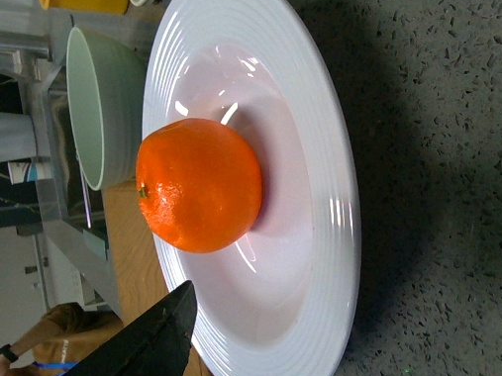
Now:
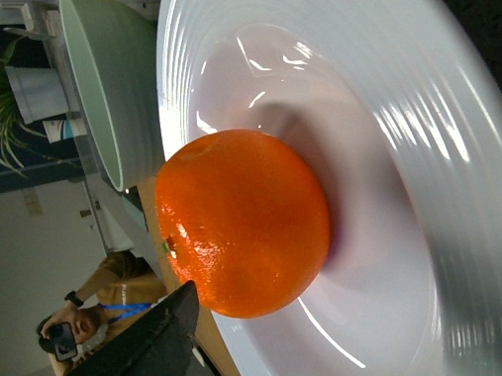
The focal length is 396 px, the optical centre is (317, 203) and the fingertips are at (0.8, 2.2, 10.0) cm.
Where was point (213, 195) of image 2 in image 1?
[181, 150]
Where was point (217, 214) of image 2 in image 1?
[183, 162]
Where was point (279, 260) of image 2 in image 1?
[223, 199]
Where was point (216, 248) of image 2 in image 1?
[179, 187]
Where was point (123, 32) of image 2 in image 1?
[121, 61]
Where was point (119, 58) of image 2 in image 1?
[115, 77]
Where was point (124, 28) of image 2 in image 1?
[122, 58]
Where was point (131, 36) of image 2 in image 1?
[126, 65]
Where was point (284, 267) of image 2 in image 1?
[226, 205]
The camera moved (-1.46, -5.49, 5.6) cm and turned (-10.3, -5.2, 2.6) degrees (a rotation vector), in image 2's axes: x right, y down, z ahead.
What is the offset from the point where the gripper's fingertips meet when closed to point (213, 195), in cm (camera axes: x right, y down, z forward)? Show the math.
In image 1: (181, 150)
Lens distortion: small
With the camera's turn undone = (181, 150) rotated by (10.3, 5.2, -2.6) degrees = (212, 83)
Parallax in y = 83 - 195 = -112 px
Pixels from centre = 83 - 203 = -120 px
Depth = (focal length * move down - pixels from centre * move ahead) / parallax = (396 * (-5.49) - (-120) * 5.6) / (-112) = (-2174.04 - (-672)) / (-112) = -1502.04 / (-112) = 13.4 cm
Right of the camera = (x - centre x) * depth / focal length = (213 - 317) * 13.4 / 396 = -3.5 cm
Down from the camera = (y - centre y) * depth / focal length = (195 - 203) * 13.4 / 396 = -0.3 cm
From the fingertips = (right, down, depth) - fingertips = (-3.5, -0.3, 13.4) - (0.8, 2.2, 10.0) = (-4.3, -2.5, 3.4) cm
Is that point where the fingertips would close? no
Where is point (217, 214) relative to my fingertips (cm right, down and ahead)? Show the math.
In image 1: (183, 162)
Lens distortion: small
With the camera's turn undone = (183, 162) rotated by (10.3, 5.2, -2.6) degrees = (215, 95)
Parallax in y = 95 - 214 = -119 px
Pixels from centre = 95 - 203 = -108 px
Depth = (focal length * move down - pixels from centre * move ahead) / parallax = (396 * (-5.49) - (-108) * 5.6) / (-119) = (-2174.04 - (-604.8)) / (-119) = -1569.24 / (-119) = 13.2 cm
Right of the camera = (x - centre x) * depth / focal length = (217 - 317) * 13.2 / 396 = -3.3 cm
Down from the camera = (y - centre y) * depth / focal length = (214 - 203) * 13.2 / 396 = 0.4 cm
From the fingertips = (right, down, depth) - fingertips = (-3.3, 0.4, 13.2) - (0.8, 2.2, 10.0) = (-4.1, -1.8, 3.2) cm
Is that point where the fingertips would close? no
